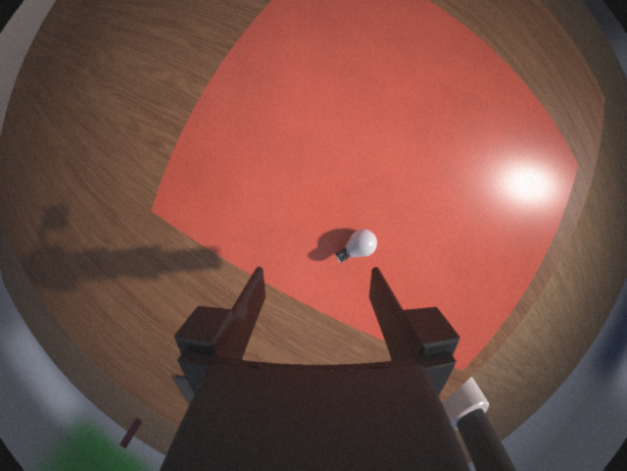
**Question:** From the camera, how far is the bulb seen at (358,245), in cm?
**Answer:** approx. 19.0 cm

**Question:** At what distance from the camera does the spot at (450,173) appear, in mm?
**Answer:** approx. 194 mm

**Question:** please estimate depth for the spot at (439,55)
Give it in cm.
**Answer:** approx. 16.3 cm

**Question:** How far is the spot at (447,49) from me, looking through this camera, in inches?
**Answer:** approx. 6.3 in

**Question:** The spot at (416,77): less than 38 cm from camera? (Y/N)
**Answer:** Y

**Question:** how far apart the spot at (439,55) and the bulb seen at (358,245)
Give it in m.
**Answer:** approx. 0.217 m

